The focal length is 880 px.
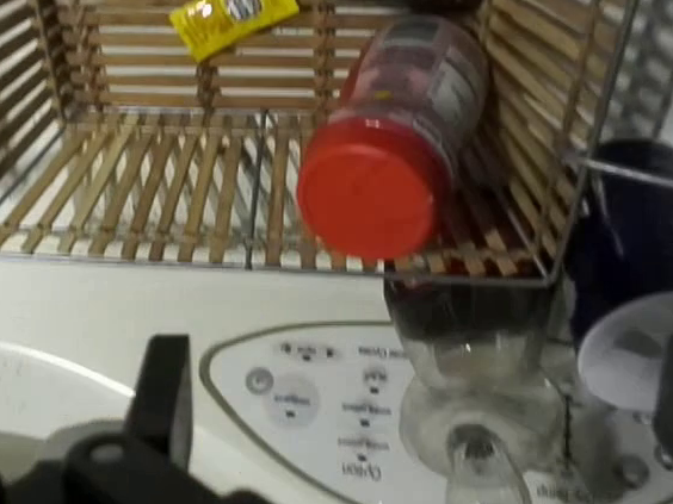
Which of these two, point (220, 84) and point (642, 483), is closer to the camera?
point (220, 84)

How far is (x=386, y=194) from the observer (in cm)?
37.4

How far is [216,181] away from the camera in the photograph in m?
0.507

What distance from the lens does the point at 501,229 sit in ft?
1.575

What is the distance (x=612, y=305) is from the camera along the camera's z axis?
429mm

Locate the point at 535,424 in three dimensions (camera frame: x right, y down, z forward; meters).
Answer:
(0.103, 0.091, 0.468)

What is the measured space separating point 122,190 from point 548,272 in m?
0.232

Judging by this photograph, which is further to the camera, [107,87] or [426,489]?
[426,489]

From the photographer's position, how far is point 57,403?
1.924 ft

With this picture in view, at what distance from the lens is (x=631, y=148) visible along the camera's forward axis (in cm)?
50.1

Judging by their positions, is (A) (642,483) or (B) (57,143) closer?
(B) (57,143)

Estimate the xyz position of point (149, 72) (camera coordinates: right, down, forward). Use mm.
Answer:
(-107, -103, 493)

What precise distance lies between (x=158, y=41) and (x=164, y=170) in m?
0.076

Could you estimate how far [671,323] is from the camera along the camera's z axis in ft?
1.405

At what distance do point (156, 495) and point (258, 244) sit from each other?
0.365 m

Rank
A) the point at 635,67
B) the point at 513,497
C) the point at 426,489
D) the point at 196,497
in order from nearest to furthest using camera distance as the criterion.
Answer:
the point at 196,497
the point at 513,497
the point at 635,67
the point at 426,489

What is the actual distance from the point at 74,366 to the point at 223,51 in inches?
9.07

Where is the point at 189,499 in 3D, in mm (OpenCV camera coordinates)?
(-17, 29, 99)

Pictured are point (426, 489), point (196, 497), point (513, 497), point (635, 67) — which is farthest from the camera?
point (426, 489)

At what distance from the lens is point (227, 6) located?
1.491 feet

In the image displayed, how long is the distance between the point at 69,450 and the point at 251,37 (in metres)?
0.388

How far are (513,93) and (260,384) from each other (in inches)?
9.74

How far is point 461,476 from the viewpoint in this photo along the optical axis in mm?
424
